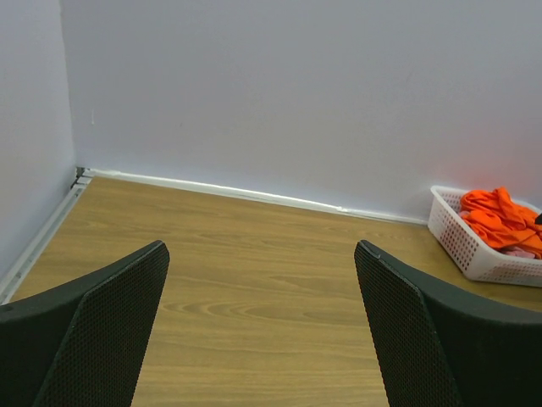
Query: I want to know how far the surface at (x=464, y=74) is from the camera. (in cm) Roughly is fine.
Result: About 68 cm.
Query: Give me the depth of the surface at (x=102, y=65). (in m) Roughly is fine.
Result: About 0.60 m.
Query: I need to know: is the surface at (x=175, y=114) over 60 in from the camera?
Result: No.
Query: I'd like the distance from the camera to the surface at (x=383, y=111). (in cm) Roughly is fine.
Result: About 71 cm.
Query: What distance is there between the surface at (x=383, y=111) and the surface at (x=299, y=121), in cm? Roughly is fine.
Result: About 18 cm.
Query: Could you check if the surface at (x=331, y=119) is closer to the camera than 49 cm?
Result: No.
